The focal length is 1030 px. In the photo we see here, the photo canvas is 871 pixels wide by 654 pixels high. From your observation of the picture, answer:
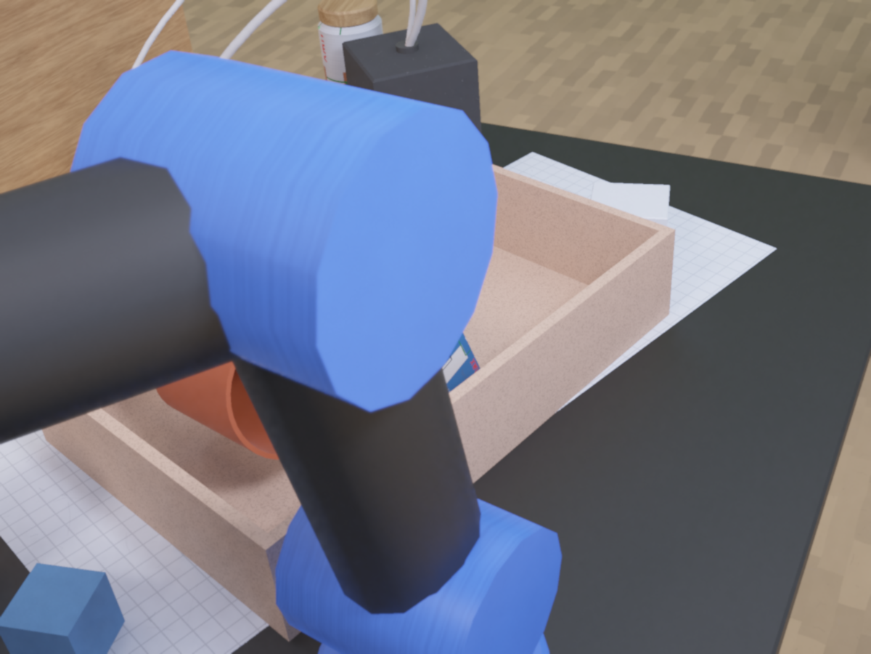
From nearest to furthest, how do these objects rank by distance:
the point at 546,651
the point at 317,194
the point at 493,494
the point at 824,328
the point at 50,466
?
the point at 317,194
the point at 546,651
the point at 493,494
the point at 50,466
the point at 824,328

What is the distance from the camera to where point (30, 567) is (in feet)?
2.056

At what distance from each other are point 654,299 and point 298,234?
52.6 cm

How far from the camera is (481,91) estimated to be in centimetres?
260.0

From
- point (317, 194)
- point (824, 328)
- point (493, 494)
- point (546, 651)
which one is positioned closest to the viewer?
point (317, 194)

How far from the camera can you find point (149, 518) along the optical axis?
0.638 meters

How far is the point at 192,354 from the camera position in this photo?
11.64 inches

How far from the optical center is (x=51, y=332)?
0.275 m

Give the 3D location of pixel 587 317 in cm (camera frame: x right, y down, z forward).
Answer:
(10.1, -0.7, 68.7)

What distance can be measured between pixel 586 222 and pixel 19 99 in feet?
1.942

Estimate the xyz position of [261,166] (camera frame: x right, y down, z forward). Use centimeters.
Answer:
(-4.6, -4.2, 27.3)

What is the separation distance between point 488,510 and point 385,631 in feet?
0.223

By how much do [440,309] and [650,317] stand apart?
1.536 ft

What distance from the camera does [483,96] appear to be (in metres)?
2.575

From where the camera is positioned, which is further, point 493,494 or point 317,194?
point 493,494

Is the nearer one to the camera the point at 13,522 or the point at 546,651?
the point at 546,651

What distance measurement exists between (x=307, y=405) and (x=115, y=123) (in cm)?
10.4

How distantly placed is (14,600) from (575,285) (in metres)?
0.463

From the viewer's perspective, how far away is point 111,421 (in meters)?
0.614

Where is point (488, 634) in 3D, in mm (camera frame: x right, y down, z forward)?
(22, 128, 430)

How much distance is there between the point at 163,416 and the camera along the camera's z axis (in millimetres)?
726

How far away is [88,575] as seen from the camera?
562 millimetres
